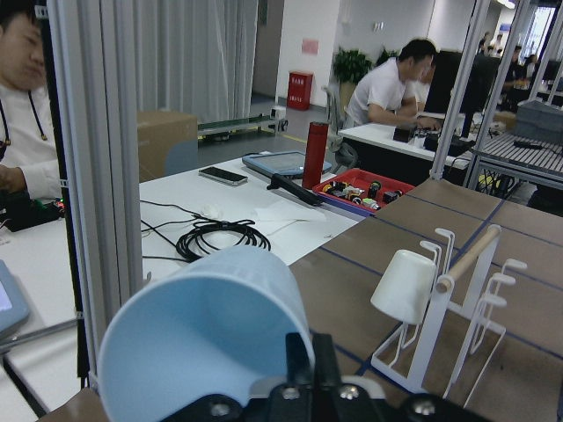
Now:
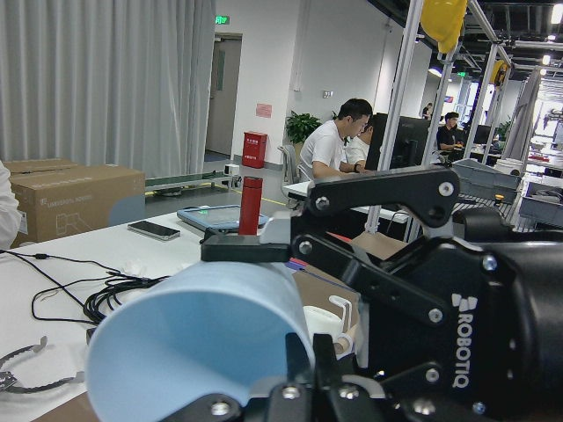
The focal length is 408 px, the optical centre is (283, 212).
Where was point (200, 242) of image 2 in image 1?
[267, 188]
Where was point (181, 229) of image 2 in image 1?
[248, 175]
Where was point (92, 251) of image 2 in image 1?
[172, 195]
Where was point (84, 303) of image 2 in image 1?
[175, 244]
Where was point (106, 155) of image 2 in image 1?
[158, 99]
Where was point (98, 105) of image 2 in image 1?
[148, 49]
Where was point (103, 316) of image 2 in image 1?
[195, 255]
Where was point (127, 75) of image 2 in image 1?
[174, 15]
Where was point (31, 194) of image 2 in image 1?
hidden
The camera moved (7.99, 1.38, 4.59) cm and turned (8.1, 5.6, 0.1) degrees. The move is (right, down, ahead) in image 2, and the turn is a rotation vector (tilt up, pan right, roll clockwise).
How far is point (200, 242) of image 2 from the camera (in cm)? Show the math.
In image 1: (267, 188)
Lens distortion: small
Corrected for the turn = (267, 188) rotated by (-8.1, -5.6, -0.1) degrees = (227, 246)
Shift in x = 227 - 200 = 27 px
Pixels from centre = 227 - 283 = -56 px
Depth = (focal length * move right - pixels from centre * move ahead) / shift = (408 * 7.99 - (-56) * 4.59) / 27 = (3259.92 - (-257.04)) / 27 = 3516.96 / 27 = 130.3 cm
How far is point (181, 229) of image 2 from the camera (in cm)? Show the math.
In image 1: (248, 175)
Lens distortion: small
Corrected for the turn = (248, 175) rotated by (-8.1, -5.6, -0.1) degrees = (207, 233)
Shift in x = 207 - 181 = 26 px
Pixels from centre = 207 - 283 = -76 px
Depth = (focal length * move right - pixels from centre * move ahead) / shift = (408 * 7.99 - (-76) * 4.59) / 26 = (3259.92 - (-348.84)) / 26 = 3608.76 / 26 = 138.8 cm
